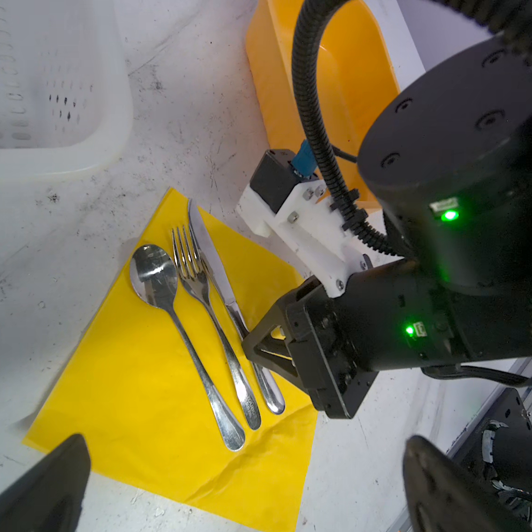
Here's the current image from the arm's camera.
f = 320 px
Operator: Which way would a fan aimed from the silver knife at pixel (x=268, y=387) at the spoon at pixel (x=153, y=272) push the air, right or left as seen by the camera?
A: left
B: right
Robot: A: left
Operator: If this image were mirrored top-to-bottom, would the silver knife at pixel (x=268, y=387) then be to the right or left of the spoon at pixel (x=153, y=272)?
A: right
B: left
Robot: A: right
